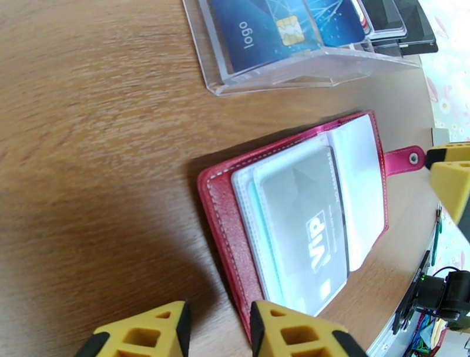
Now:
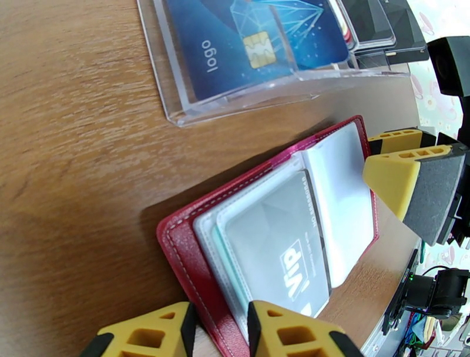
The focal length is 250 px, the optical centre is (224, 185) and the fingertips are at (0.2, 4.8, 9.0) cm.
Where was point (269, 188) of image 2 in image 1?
[300, 156]
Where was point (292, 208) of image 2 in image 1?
[318, 178]
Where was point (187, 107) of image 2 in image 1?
[225, 77]
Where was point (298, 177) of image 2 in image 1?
[324, 152]
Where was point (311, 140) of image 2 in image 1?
[334, 124]
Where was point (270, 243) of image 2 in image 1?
[298, 208]
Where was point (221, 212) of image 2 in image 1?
[257, 169]
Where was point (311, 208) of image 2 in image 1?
[335, 183]
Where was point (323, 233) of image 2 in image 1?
[344, 210]
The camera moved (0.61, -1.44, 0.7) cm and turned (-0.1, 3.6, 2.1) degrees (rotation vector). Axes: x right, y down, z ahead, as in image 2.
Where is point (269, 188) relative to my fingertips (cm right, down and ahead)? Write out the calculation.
In image 1: (300, 156)
Lens distortion: small
With the camera's turn undone = (300, 156) rotated by (0.1, -3.6, -2.1) degrees = (282, 154)
Shift in y = 154 − 188 = -34 px
Pixels from centre = 154 − 185 = -31 px
Depth = (focal length × move down − pixels from centre × move ahead) ÷ shift = (250 × (-1.44) − (-31) × 0.7) ÷ (-34) = (-360 − (-21.7)) ÷ (-34) = -338.3 ÷ (-34) = 10.0 cm
Right of the camera = (x − centre x) × depth ÷ focal length = (269 − 224) × 10.0 ÷ 250 = 1.8 cm
Down from the camera = (y − centre y) × depth ÷ focal length = (188 − 185) × 10.0 ÷ 250 = 0.1 cm
From the fingertips = (right, down, depth) − fingertips = (1.8, 0.1, 10.0) − (0.2, 4.8, 9.0) = (1.6, -4.7, 1.0) cm
Between the fingers? no
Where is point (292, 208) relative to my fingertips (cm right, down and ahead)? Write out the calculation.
In image 1: (318, 178)
Lens distortion: small
With the camera's turn undone = (318, 178) rotated by (0.1, -3.6, -2.1) degrees = (300, 175)
Shift in y = 175 − 208 = -33 px
Pixels from centre = 175 − 185 = -10 px
Depth = (focal length × move down − pixels from centre × move ahead) ÷ shift = (250 × (-1.44) − (-10) × 0.7) ÷ (-33) = (-360 − (-7)) ÷ (-33) = -353 ÷ (-33) = 10.7 cm
Right of the camera = (x − centre x) × depth ÷ focal length = (292 − 224) × 10.7 ÷ 250 = 2.9 cm
Down from the camera = (y − centre y) × depth ÷ focal length = (208 − 185) × 10.7 ÷ 250 = 1.0 cm
From the fingertips = (right, down, depth) − fingertips = (2.9, 1.0, 10.7) − (0.2, 4.8, 9.0) = (2.7, -3.8, 1.7) cm
Between the fingers? no
